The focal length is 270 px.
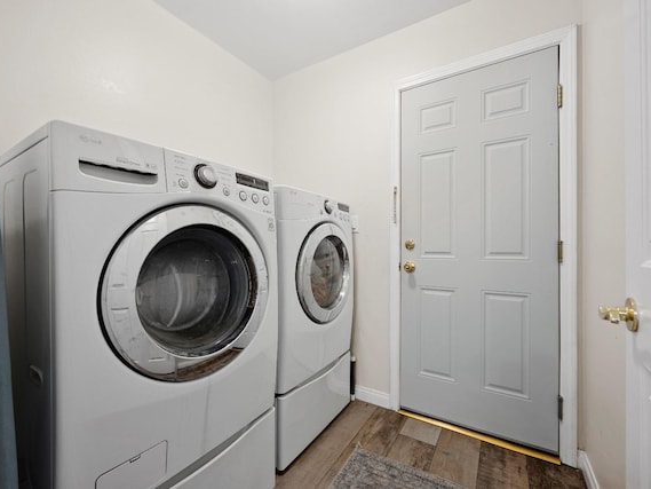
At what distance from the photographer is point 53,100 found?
49.0 inches

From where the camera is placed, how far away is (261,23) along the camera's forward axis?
1658 mm

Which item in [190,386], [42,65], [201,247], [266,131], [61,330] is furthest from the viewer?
[266,131]

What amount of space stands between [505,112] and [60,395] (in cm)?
191

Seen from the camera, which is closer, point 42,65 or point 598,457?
point 598,457

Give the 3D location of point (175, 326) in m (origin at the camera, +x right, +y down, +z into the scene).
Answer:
(-0.49, 0.27, 0.93)

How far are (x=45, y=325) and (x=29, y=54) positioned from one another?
1.23 m

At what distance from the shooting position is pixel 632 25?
52cm

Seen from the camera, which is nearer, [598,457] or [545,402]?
[598,457]

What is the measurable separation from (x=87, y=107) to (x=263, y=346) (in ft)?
4.51

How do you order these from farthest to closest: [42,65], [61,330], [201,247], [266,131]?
[266,131] > [42,65] > [201,247] > [61,330]

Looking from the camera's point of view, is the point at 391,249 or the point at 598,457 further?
the point at 391,249

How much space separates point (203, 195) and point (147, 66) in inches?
47.6

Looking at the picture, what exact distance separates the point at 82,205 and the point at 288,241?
0.68m

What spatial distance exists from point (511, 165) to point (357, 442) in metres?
1.59

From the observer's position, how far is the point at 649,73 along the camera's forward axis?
1.49 feet

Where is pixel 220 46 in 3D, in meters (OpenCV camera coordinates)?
(-0.69, -1.32, 1.87)

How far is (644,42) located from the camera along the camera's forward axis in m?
0.47

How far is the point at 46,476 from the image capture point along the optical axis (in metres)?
0.65

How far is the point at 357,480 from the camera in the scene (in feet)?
3.76

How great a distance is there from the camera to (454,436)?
1382 mm

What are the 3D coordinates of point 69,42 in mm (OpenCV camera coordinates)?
(-1127, -893, 1280)

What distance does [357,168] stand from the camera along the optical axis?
5.94ft
